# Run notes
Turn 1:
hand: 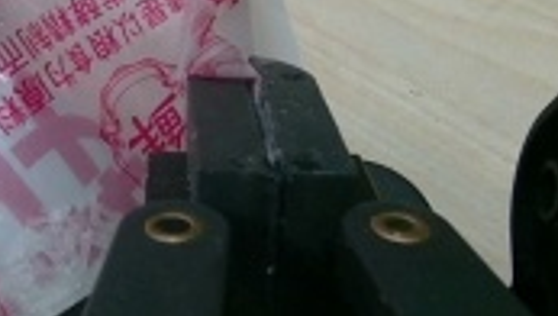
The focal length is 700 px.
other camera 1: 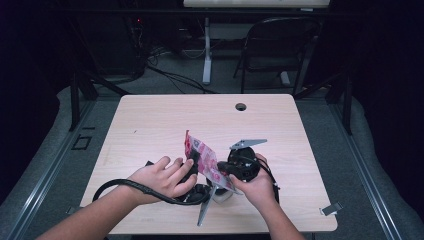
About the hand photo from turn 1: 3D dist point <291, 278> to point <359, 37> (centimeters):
18
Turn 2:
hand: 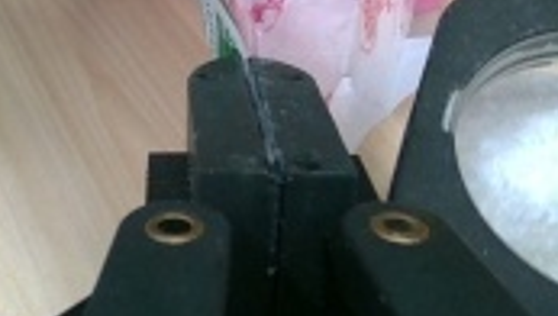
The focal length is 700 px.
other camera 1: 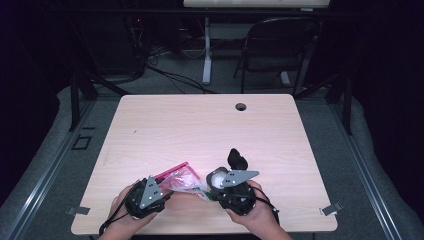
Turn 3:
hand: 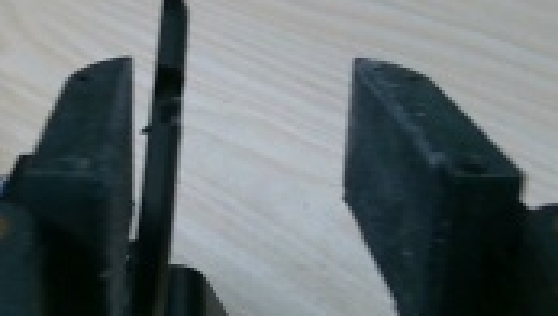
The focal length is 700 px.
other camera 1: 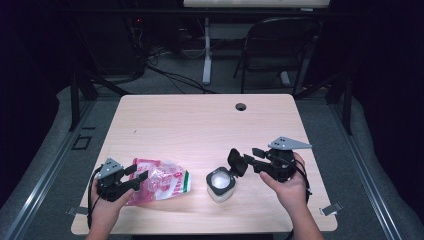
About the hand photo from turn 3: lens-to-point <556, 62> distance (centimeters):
34
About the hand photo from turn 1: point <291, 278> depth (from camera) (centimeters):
9
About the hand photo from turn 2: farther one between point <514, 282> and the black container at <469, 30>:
black container at <469, 30>
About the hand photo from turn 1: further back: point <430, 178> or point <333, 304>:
point <430, 178>
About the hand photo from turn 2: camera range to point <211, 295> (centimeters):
6
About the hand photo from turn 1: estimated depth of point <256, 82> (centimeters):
12
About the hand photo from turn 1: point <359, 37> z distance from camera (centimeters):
26
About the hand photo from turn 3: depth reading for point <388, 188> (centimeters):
9
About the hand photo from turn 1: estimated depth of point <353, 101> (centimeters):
25
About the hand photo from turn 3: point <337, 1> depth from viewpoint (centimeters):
37
